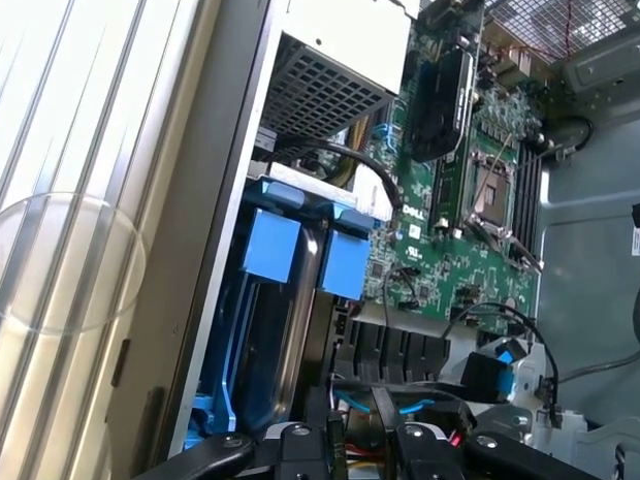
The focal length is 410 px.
**Find the distance between the disk at pixel (346, 265) and the case wall at pixel (212, 254). Use mm.**
58

**Along the viewing direction, how far away is the disk at pixel (346, 265) in mm?**
172

**Estimate the distance between the camera and the case wall at pixel (212, 254). Use mm.**
140

**The spot at (168, 391) is less than 90 mm from camera, true? Answer yes or no.**
No

**Is the spot at (346, 25) less than 83 mm away from where the picture was taken? Answer yes or no.**
No

